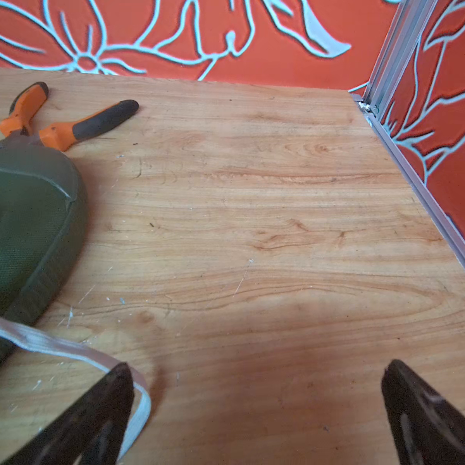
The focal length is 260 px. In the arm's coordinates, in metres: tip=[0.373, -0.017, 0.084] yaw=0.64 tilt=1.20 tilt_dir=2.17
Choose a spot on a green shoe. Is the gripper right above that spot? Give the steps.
Green shoe: pixel (13, 199)
Going straight down, the gripper lands at: (246, 412)
Gap right in the image: about -0.160 m
Gap up in the image: about 0.097 m
Image right, in the arm's axes = (cos(yaw), sin(yaw)) = (cos(0.64), sin(0.64)) = (0.802, 0.597)
Image up, in the arm's axes = (-sin(yaw), cos(yaw)) = (-0.597, 0.802)
Move = gap right * image right + gap up * image up = -0.160 * (0.802, 0.597) + 0.097 * (-0.597, 0.802) = (-0.186, -0.018) m
New position = tip + move = (0.373, -0.017) + (-0.186, -0.018) = (0.187, -0.035) m
Length of the move = sqrt((-0.186)^2 + (-0.018)^2) = 0.187 m
Lined up (within 0.02 m)? 0.187 >= 0.02, so no
